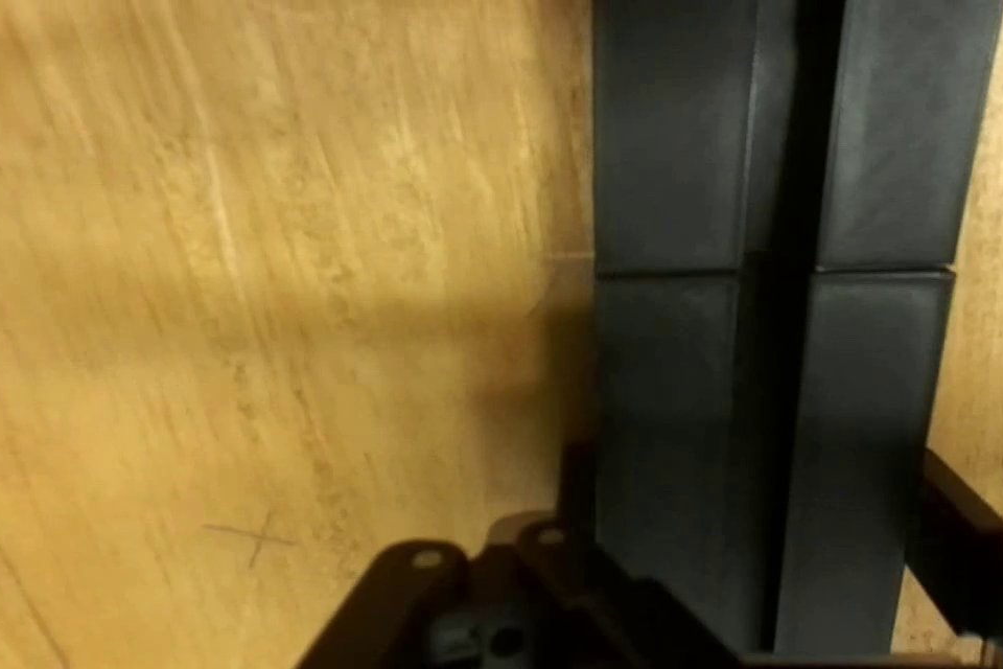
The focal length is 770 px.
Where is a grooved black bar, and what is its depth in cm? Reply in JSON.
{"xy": [918, 43], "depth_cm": 11.4}
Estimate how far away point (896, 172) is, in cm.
12.0
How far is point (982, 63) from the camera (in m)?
0.114
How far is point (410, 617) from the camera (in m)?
0.099
